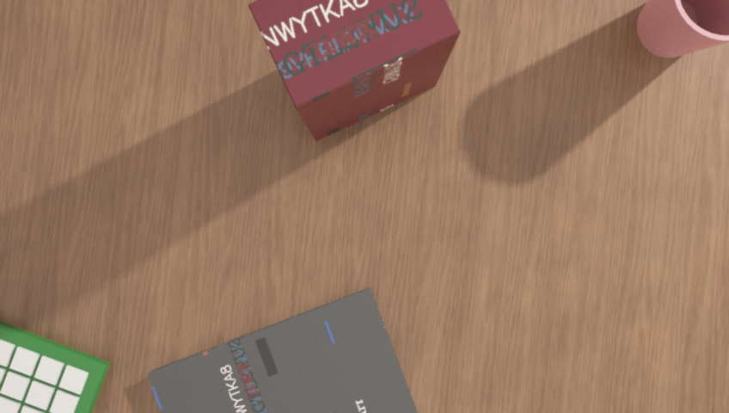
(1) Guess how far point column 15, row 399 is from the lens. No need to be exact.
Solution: About 62cm
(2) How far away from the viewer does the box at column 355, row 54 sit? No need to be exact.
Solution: About 46cm
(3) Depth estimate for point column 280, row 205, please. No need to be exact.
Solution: About 64cm
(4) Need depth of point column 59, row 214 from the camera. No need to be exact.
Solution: About 64cm
